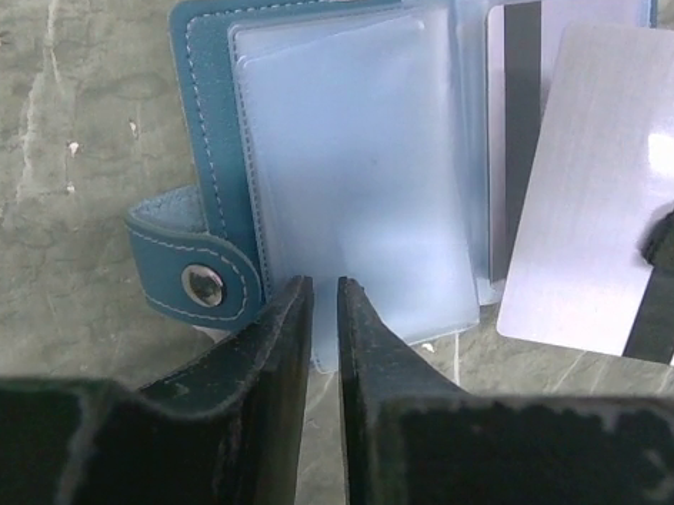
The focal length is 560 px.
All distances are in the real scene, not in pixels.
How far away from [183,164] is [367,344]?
0.066 metres

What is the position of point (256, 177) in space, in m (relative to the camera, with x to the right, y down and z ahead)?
(-0.020, -0.018, 0.136)

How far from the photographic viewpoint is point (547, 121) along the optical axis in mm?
133

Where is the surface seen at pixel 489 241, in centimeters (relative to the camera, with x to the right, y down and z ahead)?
(4.6, -0.3, 16.9)

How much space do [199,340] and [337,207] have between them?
0.051 m

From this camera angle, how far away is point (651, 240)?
0.136m

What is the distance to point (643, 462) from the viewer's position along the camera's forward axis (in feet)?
0.101

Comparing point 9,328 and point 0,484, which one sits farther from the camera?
point 9,328

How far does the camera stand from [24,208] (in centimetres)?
12.3

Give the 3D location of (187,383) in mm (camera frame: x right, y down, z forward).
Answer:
(-22, 19, 82)

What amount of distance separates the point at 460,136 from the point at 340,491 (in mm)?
125

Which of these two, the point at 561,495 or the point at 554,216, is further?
the point at 554,216

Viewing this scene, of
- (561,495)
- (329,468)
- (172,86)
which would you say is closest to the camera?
(561,495)

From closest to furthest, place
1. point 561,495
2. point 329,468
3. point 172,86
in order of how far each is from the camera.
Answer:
point 561,495 → point 172,86 → point 329,468

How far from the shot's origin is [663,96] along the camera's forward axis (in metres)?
0.123

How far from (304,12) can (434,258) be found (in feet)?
0.249

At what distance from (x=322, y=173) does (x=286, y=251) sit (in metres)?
0.022

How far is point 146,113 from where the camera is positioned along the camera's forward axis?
127mm

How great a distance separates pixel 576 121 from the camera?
0.429 ft

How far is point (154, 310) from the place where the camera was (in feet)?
0.468

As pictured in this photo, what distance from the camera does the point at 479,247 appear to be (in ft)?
0.552
